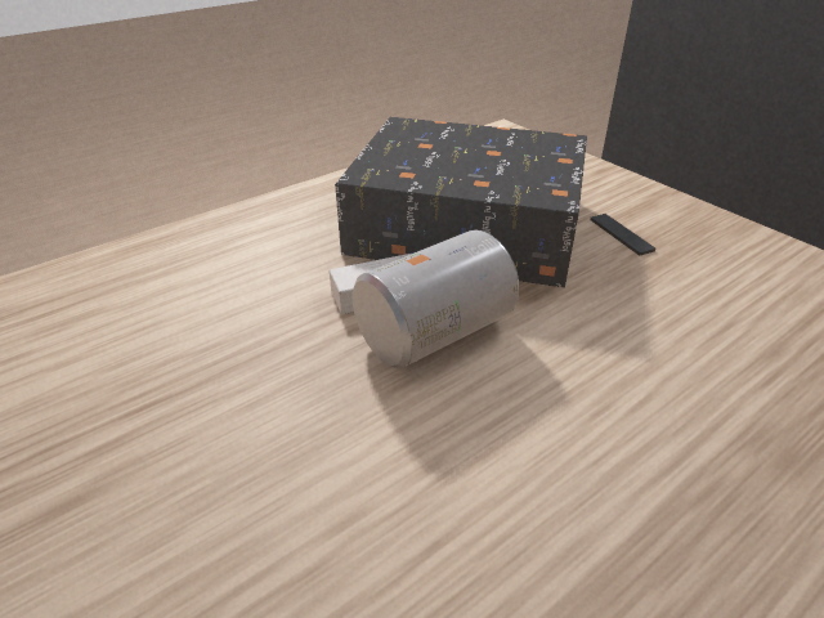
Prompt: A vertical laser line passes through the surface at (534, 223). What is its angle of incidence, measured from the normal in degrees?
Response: About 90°

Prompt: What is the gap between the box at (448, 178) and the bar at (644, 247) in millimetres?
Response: About 17 mm

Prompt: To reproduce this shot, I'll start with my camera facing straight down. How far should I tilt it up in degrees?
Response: About 52°

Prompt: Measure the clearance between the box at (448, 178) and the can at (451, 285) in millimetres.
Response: About 26 mm

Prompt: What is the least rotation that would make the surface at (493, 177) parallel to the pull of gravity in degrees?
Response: About 90°

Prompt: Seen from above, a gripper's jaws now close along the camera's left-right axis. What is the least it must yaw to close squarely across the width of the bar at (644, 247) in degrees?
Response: About 24°

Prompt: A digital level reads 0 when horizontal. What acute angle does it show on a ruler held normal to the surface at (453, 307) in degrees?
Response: About 25°

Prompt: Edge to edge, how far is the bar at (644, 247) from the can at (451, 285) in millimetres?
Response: About 172 mm

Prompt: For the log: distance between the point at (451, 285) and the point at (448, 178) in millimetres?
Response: About 150 mm

